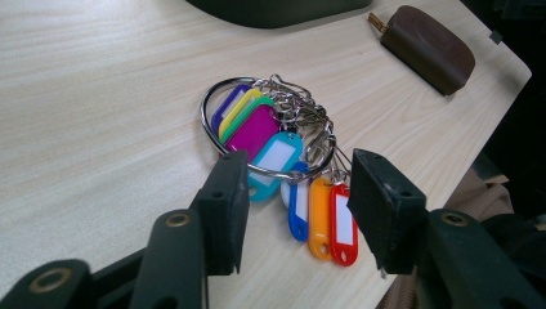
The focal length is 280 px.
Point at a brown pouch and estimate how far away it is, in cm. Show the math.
Position in the image: (421, 41)
Opposite edges: (392, 17), (467, 80)
Size in pixels = √((467 - 392)² + (80 - 17)²) = 98 px
Physical size ≈ 10.3 cm
Distance from the camera = focal length × physical size / size in pixels = 280 × 10.3 / 98 = 29.4 cm
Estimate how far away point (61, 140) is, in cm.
13.3
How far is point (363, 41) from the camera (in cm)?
29.3
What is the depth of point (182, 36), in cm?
19.5
